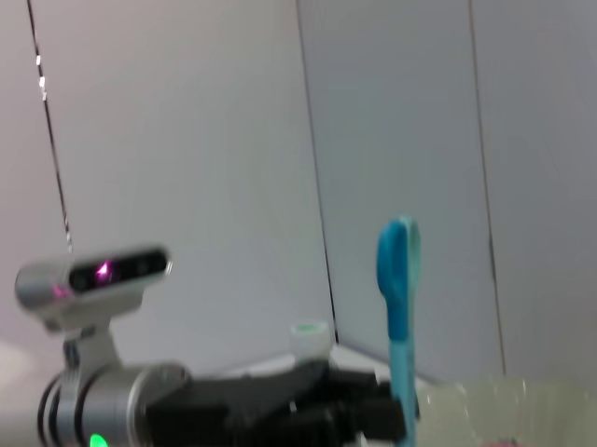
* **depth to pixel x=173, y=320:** 87 cm
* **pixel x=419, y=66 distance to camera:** 69 cm
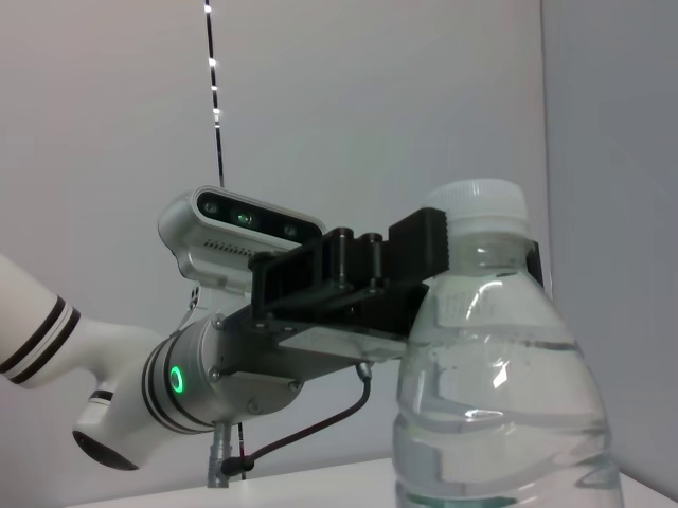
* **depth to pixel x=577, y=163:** 73 cm
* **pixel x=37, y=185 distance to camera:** 67 cm
